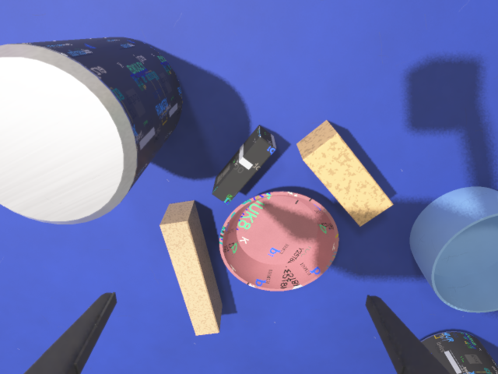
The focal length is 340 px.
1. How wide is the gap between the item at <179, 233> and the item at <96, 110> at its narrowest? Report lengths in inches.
2 in.
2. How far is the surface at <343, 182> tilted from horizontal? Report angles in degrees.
0°.
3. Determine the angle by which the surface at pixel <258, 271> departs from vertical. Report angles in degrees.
32°.
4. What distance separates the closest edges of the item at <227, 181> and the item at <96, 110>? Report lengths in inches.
2 in.
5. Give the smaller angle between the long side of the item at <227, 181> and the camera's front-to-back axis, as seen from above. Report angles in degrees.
38°.
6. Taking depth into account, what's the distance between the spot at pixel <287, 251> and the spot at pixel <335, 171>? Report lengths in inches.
4 in.
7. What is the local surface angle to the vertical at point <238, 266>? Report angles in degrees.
27°.
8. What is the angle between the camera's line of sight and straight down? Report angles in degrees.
25°.
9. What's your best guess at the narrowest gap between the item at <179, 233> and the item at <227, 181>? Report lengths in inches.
1 in.
